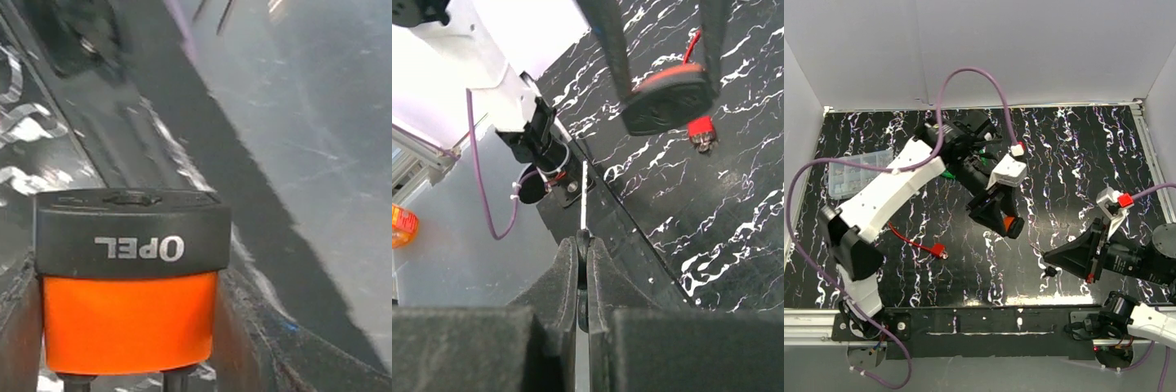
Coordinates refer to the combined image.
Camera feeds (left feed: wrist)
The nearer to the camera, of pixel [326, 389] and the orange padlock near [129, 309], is pixel [326, 389].
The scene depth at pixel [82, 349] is 13.1 centimetres.
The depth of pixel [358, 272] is 49.1 centimetres.
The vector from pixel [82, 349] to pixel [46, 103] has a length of 34.3 centimetres.
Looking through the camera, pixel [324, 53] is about 54.1 centimetres away.
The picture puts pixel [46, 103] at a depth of 44.5 centimetres.
